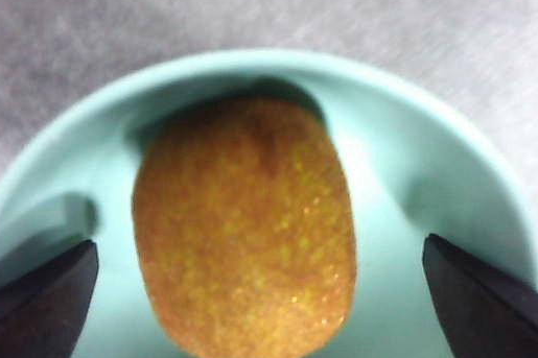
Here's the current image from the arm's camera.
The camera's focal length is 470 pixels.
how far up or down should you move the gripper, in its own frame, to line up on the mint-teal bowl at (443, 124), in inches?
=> up by 1.2 in
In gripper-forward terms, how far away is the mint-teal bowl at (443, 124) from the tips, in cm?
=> around 0.9 cm
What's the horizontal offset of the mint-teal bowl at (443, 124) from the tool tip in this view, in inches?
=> right by 1.8 in
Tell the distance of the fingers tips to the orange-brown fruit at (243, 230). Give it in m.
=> around 0.023 m
